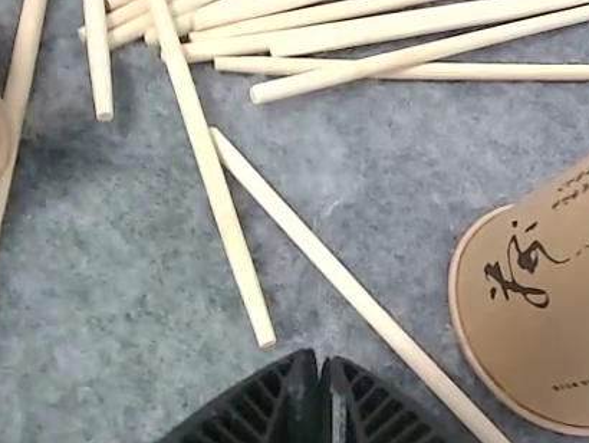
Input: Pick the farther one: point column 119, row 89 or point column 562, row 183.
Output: point column 119, row 89
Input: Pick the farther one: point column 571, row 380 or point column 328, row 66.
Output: point column 328, row 66
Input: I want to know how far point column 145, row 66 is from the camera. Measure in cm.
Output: Approximately 19.5 cm.
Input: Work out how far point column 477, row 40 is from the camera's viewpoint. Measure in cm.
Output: Roughly 21.0 cm.
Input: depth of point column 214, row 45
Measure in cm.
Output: Estimated at 19.4 cm.
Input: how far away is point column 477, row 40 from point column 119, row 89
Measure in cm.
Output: About 11.1 cm, straight-line.
